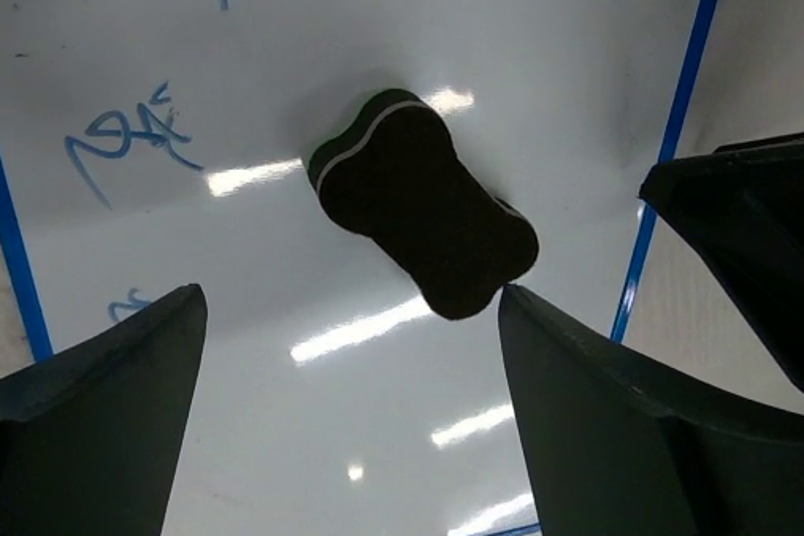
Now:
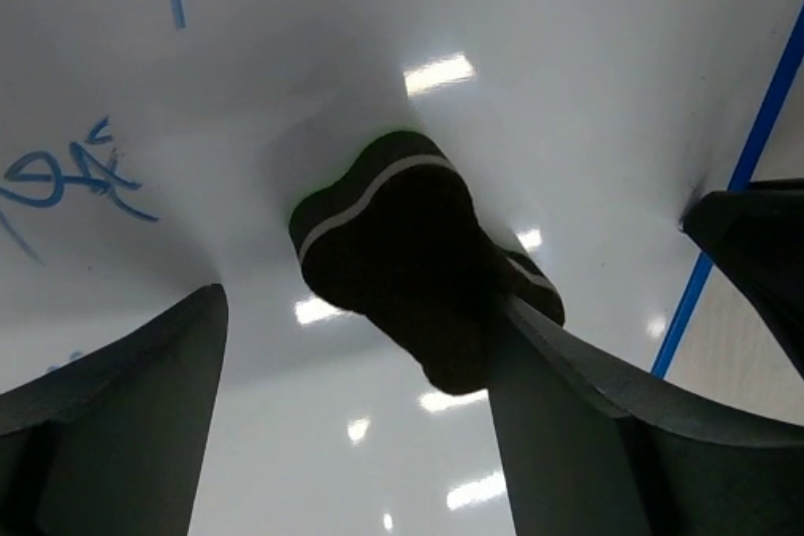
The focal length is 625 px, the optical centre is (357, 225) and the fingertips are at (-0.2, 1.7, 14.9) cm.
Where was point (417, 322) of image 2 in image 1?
[415, 246]
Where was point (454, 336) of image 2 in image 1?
[446, 253]
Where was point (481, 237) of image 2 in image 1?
[461, 168]
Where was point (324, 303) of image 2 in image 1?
[337, 229]
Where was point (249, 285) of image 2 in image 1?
[276, 223]
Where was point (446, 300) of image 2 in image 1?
[437, 219]
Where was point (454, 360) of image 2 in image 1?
[447, 284]
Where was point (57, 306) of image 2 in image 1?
[121, 248]
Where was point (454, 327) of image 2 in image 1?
[445, 244]
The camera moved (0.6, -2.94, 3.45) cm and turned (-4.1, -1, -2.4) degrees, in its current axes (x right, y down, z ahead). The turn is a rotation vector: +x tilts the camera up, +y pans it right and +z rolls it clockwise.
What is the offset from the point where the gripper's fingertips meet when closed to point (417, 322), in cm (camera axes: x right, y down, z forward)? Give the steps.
Match in image 1: (415, 246)
Lens distortion: small
Corrected for the turn = (415, 246) rotated by (4.1, 1, 2.4) degrees = (426, 204)
Parallax in y = 204 - 322 = -118 px
Pixels from centre = 204 - 225 = -21 px
Depth = (focal length × move down - pixels from centre × move ahead) / parallax = (625 × (-2.94) - (-21) × 3.45) / (-118) = (-1837.5 - (-72.45)) / (-118) = -1765.05 / (-118) = 15.0 cm
Right of the camera = (x - centre x) × depth / focal length = (417 - 357) × 15.0 / 625 = 1.4 cm
Down from the camera = (y - centre y) × depth / focal length = (322 - 225) × 15.0 / 625 = 2.3 cm
Offset = (right, down, depth) - fingertips = (1.4, 2.3, 15.0) - (-0.2, 1.7, 14.9) = (1.6, 0.6, 0.1) cm
If I closed now, would that point be between the fingertips? yes
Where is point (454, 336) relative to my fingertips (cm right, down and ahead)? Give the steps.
Match in image 1: (446, 253)
Lens distortion: small
Corrected for the turn = (446, 253) rotated by (4.1, 1, 2.4) degrees = (457, 212)
Parallax in y = 212 - 336 = -124 px
Pixels from centre = 212 - 225 = -13 px
Depth = (focal length × move down - pixels from centre × move ahead) / parallax = (625 × (-2.94) - (-13) × 3.45) / (-124) = (-1837.5 - (-44.85)) / (-124) = -1792.65 / (-124) = 14.5 cm
Right of the camera = (x - centre x) × depth / focal length = (454 - 357) × 14.5 / 625 = 2.3 cm
Down from the camera = (y - centre y) × depth / focal length = (336 - 225) × 14.5 / 625 = 2.6 cm
Offset = (right, down, depth) - fingertips = (2.3, 2.6, 14.5) - (-0.2, 1.7, 14.9) = (2.5, 0.9, -0.4) cm
If I closed now, would that point be between the fingertips? maybe
